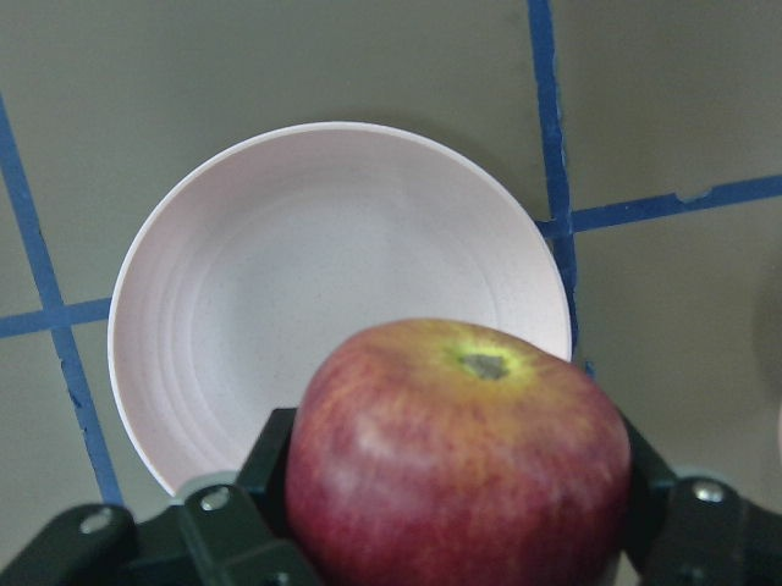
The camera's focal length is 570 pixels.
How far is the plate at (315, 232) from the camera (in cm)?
24.7
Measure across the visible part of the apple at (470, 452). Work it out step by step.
True span ≈ 7.0 cm
Edges: (290, 452), (628, 452)
Apparent span = 628 - 290 = 338 px
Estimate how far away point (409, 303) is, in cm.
27.1
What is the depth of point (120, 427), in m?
0.285
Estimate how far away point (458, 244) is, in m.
0.263
